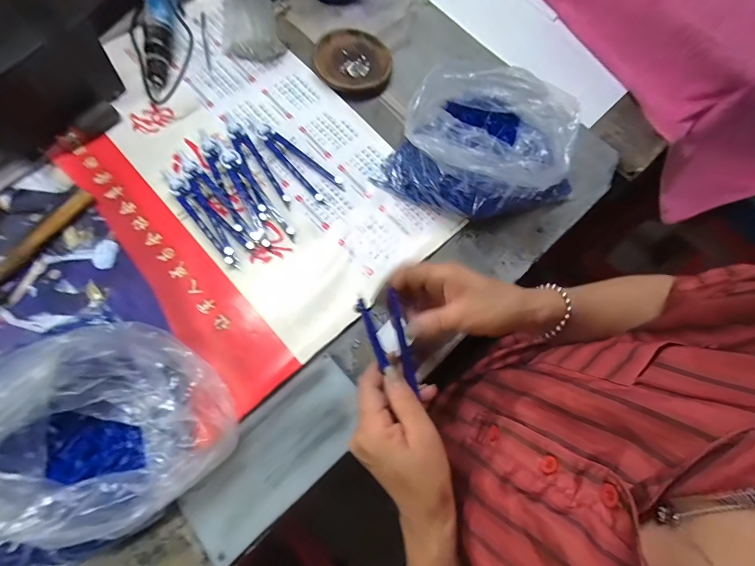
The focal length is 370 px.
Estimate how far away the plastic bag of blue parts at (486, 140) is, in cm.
45.6
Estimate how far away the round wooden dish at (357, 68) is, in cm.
53.2
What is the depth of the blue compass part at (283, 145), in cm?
48.3
